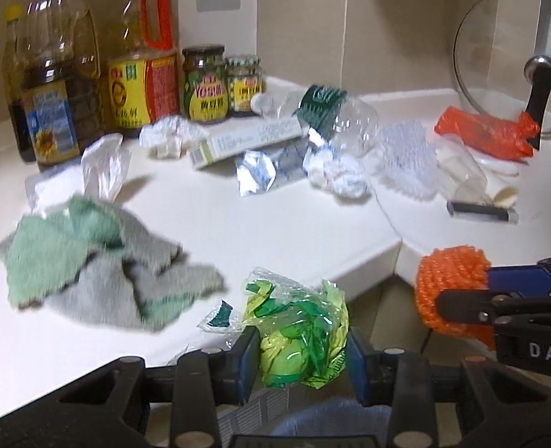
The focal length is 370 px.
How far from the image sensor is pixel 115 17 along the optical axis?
1.438 ft

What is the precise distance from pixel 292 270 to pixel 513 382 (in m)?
0.216

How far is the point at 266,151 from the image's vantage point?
0.402 metres

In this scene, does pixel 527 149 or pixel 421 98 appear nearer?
pixel 527 149

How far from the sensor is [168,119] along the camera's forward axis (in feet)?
1.421

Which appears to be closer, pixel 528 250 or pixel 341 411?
pixel 528 250

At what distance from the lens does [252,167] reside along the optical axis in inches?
15.30

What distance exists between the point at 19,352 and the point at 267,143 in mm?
319

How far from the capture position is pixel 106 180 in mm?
350

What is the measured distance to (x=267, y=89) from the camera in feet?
1.987

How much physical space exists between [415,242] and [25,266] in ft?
1.064

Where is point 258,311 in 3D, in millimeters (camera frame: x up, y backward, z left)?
(-37, -158, 8)

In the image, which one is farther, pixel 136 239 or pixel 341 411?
pixel 341 411

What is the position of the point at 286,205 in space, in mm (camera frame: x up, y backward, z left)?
(18, -361, -10)

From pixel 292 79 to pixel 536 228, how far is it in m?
0.416

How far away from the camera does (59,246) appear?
24.5 cm

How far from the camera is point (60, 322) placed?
0.764ft

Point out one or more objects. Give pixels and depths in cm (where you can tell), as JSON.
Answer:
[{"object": "foil pouch", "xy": [259, 170], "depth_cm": 38.9}, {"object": "green rag", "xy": [104, 268], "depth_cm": 22.9}, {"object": "crumpled green wrapper", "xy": [302, 336], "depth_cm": 14.0}, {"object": "squashed clear bottle", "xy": [344, 119]}, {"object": "glass lid", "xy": [534, 59]}, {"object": "white counter", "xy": [264, 227], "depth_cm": 33.0}]
